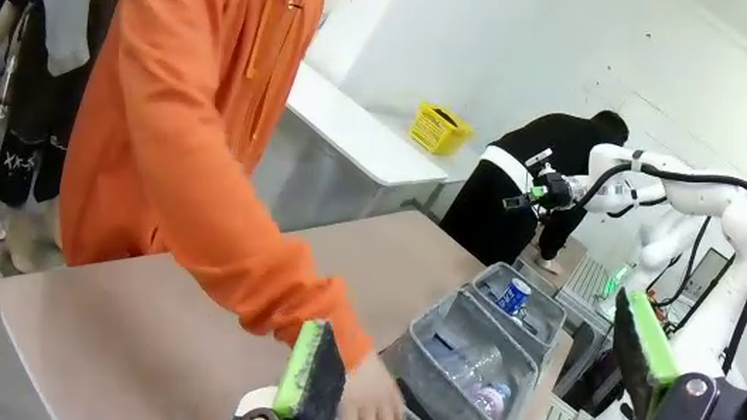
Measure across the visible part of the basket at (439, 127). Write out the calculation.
True span ~ 27.6 cm
Edges: (418, 115), (459, 145)
Span in the image = sqrt((459 - 418)**2 + (145 - 115)**2) = 51 px
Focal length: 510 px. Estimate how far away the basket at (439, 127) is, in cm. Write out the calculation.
Depth = focal length * true span / span in the image = 510 * 27.6 / 51 = 276.0 cm
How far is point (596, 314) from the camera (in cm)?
215.3
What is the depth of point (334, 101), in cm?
207.9
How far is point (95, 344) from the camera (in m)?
0.47
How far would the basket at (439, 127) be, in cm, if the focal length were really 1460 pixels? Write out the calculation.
Depth = focal length * true span / span in the image = 1460 * 27.6 / 51 = 790.1 cm
